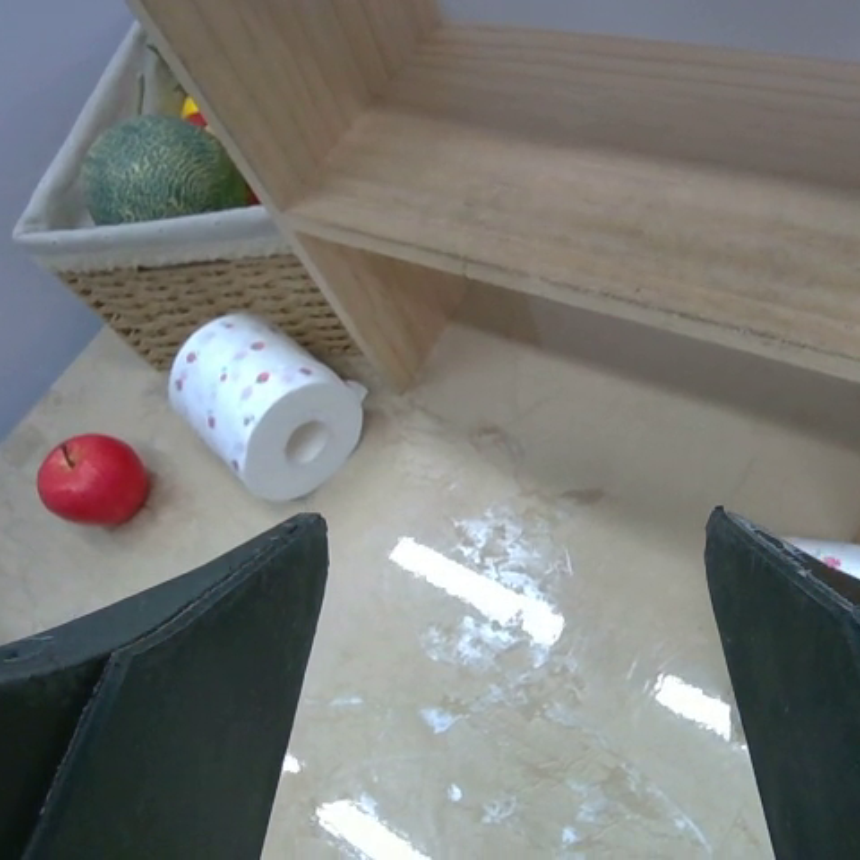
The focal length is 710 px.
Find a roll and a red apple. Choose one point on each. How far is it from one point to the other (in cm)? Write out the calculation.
Roll: pixel (273, 411), depth ≈ 50.6 cm
Red apple: pixel (94, 482), depth ≈ 56.7 cm
Difference across the image ≈ 17.7 cm
Depth difference = 56.7 - 50.6 = 6.1 cm
Distance = √(difference across the image² + depth difference²) = √(17.7² + 6.1²) = 18.7 cm
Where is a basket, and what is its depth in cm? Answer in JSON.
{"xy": [156, 278], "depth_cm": 57.5}
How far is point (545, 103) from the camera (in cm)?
43.1
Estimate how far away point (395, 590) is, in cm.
53.0
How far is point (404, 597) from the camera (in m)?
0.526
